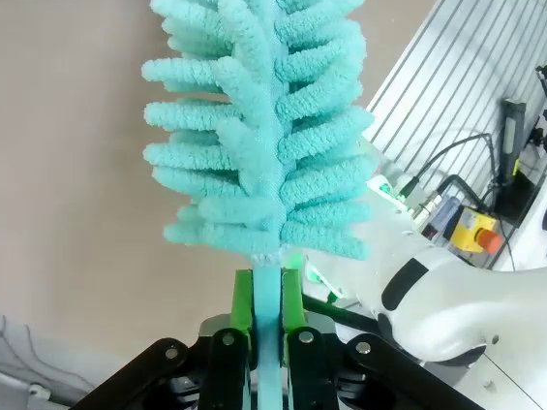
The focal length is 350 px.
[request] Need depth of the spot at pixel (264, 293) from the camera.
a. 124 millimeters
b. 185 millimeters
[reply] a. 124 millimeters
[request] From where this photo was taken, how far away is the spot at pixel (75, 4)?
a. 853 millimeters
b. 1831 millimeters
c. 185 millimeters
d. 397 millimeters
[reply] c. 185 millimeters
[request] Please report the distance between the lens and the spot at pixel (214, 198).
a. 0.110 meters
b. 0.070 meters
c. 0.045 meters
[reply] a. 0.110 meters
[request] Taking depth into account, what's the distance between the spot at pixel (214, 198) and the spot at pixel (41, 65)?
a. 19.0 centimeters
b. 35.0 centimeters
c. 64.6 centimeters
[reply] a. 19.0 centimeters
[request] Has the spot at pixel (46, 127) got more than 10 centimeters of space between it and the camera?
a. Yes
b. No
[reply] a. Yes
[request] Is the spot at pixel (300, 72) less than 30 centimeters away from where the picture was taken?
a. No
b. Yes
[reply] b. Yes
